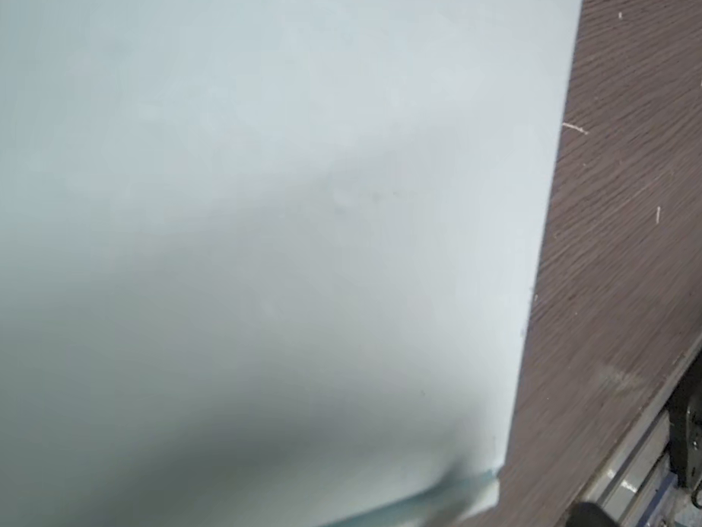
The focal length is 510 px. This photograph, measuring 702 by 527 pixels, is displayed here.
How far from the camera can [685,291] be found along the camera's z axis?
0.296 m

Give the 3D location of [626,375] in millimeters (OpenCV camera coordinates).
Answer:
(139, 52, 259)

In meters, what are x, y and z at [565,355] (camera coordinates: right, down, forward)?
(0.090, 0.035, 0.214)

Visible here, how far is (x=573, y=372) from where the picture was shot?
0.727 feet

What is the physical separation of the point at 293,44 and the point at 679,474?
361 mm

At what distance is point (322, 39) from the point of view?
0.217 ft

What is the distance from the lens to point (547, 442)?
8.52 inches

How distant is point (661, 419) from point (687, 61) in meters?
0.185

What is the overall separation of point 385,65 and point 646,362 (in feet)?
0.864

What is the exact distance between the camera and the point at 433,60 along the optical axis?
77 mm

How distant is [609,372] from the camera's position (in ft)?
0.803

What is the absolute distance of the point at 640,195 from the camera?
237 mm

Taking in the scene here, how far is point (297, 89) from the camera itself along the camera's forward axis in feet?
0.213

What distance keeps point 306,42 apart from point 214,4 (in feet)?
0.043

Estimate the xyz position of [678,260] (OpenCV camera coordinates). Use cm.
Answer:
(18.2, -0.2, 28.2)

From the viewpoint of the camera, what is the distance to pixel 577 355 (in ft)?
0.727
